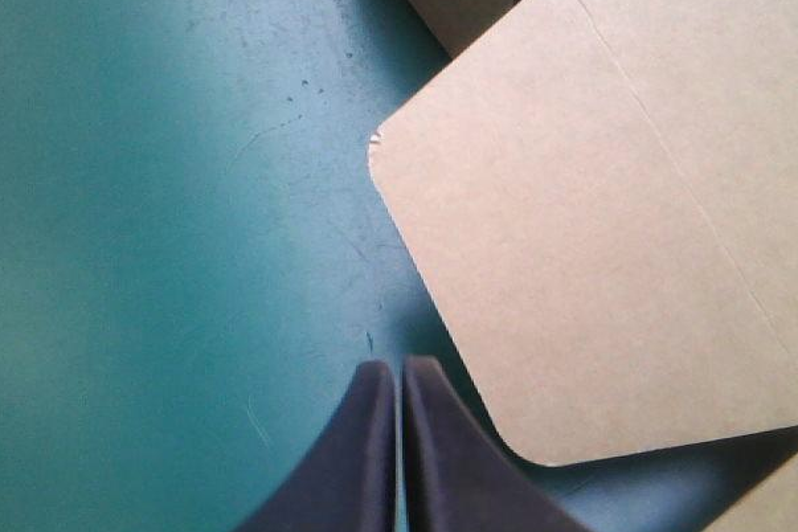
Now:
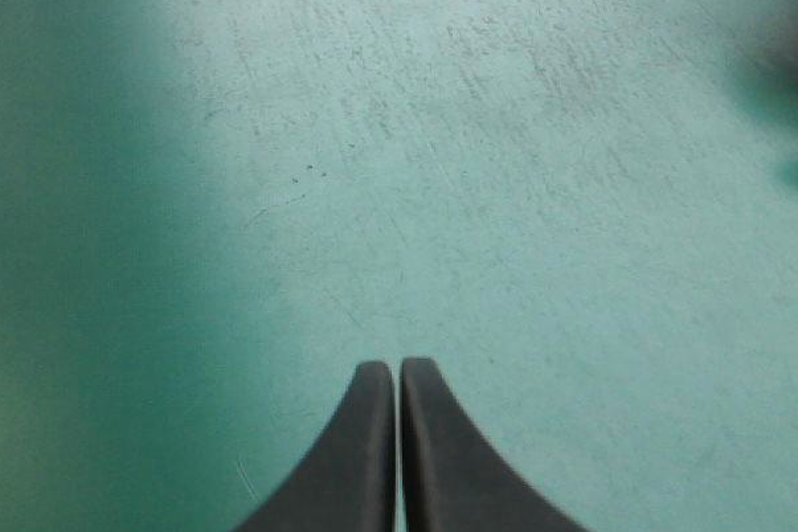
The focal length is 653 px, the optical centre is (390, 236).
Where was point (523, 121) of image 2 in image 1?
hidden
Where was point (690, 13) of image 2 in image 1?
out of view
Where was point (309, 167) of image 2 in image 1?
[304, 82]
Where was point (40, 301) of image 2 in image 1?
[31, 244]
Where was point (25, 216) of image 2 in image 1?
[5, 150]
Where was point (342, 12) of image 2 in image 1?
out of view
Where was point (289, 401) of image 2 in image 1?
[297, 342]
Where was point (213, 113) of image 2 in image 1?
[195, 22]
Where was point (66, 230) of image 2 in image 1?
[50, 165]
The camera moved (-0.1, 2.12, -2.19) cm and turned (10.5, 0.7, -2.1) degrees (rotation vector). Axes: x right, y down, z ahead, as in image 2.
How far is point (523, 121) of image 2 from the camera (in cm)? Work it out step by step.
Same point in image 1: hidden, so can't triangulate
Depth by eye ≈ 41.3 cm
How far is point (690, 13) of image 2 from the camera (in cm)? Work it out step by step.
Same point in image 1: out of view, so can't triangulate
Depth by eye ≈ 49.8 cm
